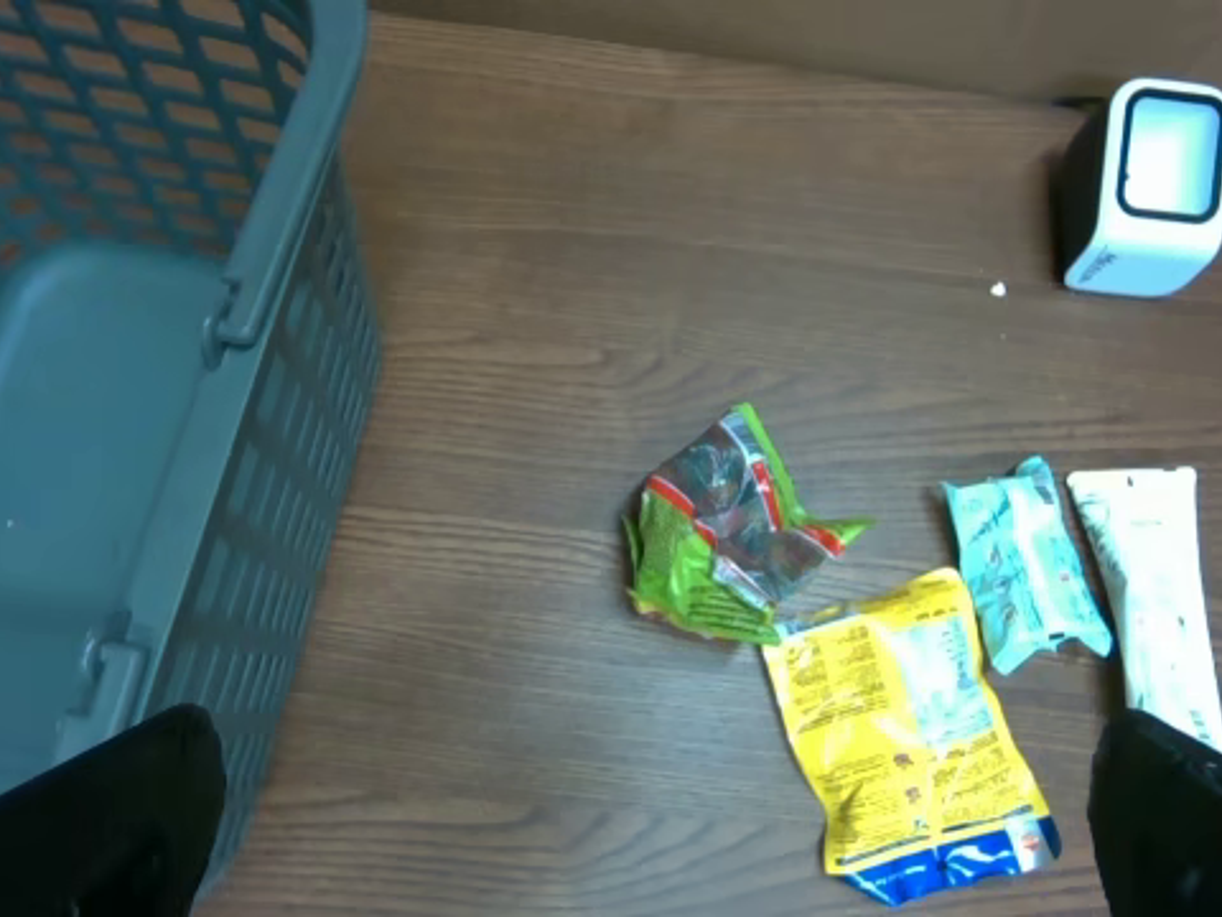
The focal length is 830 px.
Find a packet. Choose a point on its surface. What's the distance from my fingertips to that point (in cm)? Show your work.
Where the fingertips would meet: pixel (638, 754), depth ≈ 9.5 cm
Packet: pixel (922, 780), depth ≈ 47.5 cm
Ahead = object depth − fingertip depth = 47.5 − 9.5 = 38.0 cm
Right of the fingertips ≈ 16.0 cm
Down from the fingertips ≈ 15.1 cm
Straight-line distance = √(ahead² + right² + down²) = √(38.0² + 16.0² + 15.1²) = 43.9 cm
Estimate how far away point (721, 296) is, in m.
0.57
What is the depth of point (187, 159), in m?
0.41
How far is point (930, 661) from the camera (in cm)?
49.4
